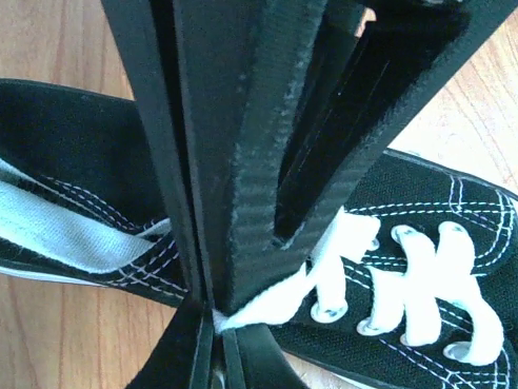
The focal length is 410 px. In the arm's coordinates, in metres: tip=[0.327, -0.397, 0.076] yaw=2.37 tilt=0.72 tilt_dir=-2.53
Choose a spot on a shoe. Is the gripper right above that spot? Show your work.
Shoe: at (433, 246)
Spot straight below the gripper: (218, 315)
Offset right in the image ≈ 0.071 m
Offset up in the image ≈ 0.019 m
Image right, in the arm's axes = (cos(yaw), sin(yaw)) = (cos(2.37), sin(2.37)) = (-0.717, 0.697)
Image up, in the arm's axes = (-sin(yaw), cos(yaw)) = (-0.697, -0.717)
Move = offset right × image right + offset up × image up = 0.071 × (-0.717, 0.697) + 0.019 × (-0.697, -0.717) = (-0.064, 0.036) m
Goal = tip + move = (0.327, -0.397) + (-0.064, 0.036) = (0.263, -0.361) m
Distance to move = √((-0.064)² + 0.036²) = 0.073 m
Lined up (within 0.02 m)? 0.073 ≥ 0.02, so no
